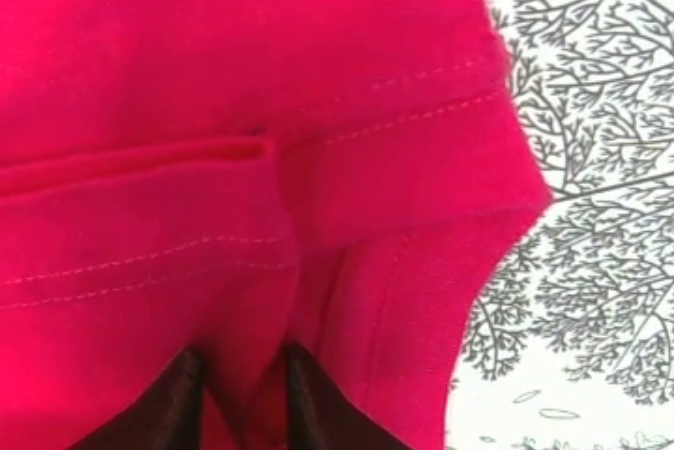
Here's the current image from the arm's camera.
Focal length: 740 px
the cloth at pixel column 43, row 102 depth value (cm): 12
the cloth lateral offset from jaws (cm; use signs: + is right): -3
